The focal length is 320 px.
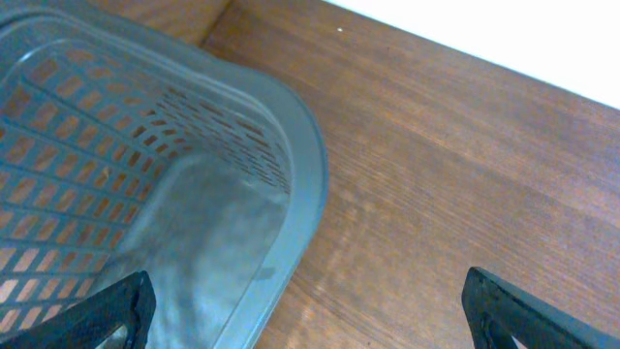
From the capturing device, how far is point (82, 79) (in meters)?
0.302

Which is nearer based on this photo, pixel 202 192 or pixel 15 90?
pixel 15 90

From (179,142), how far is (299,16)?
0.971ft

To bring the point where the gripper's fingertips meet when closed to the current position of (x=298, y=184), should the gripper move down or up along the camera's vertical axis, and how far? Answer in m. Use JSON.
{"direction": "up", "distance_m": 0.029}

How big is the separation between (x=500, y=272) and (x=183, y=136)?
45.0 cm

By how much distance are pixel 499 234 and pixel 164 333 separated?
462 millimetres

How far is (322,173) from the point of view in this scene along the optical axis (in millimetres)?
158

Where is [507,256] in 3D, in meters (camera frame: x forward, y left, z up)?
(0.392, -0.245, -0.102)

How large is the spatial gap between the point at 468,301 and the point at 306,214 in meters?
0.081

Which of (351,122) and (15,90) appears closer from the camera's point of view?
(15,90)

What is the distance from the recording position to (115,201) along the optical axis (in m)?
0.420

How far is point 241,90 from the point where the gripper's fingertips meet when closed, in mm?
127

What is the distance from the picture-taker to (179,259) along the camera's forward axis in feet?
1.464

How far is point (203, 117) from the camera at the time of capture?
285 millimetres

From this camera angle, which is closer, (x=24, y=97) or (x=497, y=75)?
(x=24, y=97)

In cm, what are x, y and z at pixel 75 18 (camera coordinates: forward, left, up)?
(21.2, 16.1, 10.6)

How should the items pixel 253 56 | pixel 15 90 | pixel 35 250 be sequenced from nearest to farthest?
1. pixel 15 90
2. pixel 35 250
3. pixel 253 56

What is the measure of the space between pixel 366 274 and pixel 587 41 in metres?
0.390

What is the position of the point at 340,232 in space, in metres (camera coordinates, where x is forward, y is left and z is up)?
(0.433, -0.039, -0.078)

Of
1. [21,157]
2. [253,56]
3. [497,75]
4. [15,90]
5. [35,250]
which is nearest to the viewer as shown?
[15,90]

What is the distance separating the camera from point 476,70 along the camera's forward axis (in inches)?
18.24

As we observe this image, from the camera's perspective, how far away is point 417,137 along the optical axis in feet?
1.482

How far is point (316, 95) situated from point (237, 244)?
0.255 metres

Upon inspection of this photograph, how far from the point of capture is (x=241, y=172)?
458mm

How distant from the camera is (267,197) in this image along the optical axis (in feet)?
1.470

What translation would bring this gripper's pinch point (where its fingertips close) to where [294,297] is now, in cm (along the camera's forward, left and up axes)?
(32.4, 2.2, -12.9)

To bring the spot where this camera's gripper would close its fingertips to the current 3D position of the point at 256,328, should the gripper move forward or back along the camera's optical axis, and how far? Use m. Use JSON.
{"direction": "forward", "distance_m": 0.054}
